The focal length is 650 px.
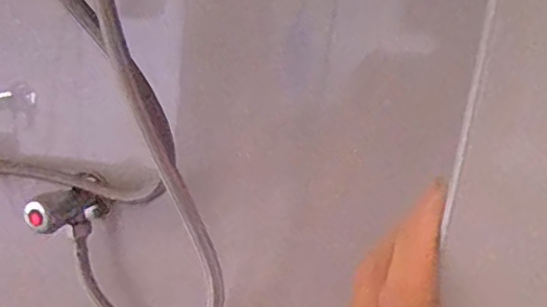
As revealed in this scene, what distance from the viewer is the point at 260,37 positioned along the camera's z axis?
2.556 ft

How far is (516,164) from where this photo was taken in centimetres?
126.6

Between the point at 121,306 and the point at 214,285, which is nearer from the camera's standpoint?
the point at 214,285

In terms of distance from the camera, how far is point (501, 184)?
4.018 feet

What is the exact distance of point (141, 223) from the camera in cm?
55.3

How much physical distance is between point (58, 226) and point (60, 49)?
11.63 inches

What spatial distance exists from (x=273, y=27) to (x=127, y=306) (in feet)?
1.22

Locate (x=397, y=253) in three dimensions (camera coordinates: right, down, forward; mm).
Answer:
(44, 35, 228)

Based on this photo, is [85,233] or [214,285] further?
[85,233]

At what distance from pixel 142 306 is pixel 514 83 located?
0.83 meters

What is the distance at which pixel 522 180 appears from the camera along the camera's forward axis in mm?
1315

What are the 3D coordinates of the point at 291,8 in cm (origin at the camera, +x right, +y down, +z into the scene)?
(2.1, -17.4, 78.3)

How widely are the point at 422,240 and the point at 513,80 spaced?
41.01 inches

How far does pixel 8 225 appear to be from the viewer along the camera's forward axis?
0.92 metres

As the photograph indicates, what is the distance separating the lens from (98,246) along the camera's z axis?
1.953 feet

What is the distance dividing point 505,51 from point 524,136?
6.53 inches

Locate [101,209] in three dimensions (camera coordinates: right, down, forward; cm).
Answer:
(-16.5, 5.4, 61.7)

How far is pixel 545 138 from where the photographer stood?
1262 mm

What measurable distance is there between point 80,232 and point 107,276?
49 millimetres

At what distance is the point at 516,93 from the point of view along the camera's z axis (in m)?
1.20
